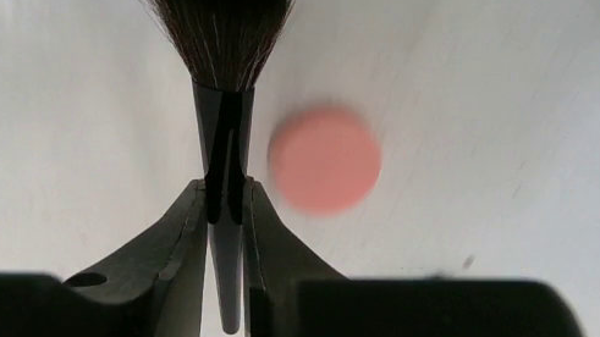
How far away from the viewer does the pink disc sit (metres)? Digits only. 0.233
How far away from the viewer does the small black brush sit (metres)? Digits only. 0.104
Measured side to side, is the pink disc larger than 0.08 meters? no
